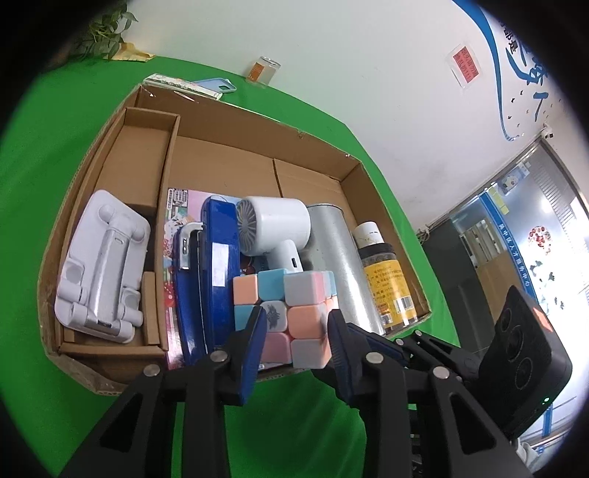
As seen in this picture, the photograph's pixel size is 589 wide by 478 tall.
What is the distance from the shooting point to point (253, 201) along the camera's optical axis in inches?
7.19

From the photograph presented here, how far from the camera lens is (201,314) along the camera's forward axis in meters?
0.147

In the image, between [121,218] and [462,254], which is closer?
[121,218]

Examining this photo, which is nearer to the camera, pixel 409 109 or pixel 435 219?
pixel 409 109

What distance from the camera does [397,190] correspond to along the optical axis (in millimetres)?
1492

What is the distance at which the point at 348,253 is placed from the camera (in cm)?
22.6

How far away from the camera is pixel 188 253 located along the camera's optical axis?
0.166 metres

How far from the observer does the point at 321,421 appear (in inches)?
7.92

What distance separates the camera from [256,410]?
175 mm

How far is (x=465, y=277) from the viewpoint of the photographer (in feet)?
6.052

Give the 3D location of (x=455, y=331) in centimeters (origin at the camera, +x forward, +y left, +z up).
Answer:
(50.3, -45.8, -22.5)

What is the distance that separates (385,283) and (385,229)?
0.163 metres

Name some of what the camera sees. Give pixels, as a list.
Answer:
- green table [44,147]

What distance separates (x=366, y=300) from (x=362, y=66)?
94.0cm

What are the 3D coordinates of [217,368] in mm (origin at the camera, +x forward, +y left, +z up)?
(71, 29, -42)

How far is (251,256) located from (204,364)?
0.427 feet

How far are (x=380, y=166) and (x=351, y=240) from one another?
3.945 ft

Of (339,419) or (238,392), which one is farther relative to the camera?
(339,419)
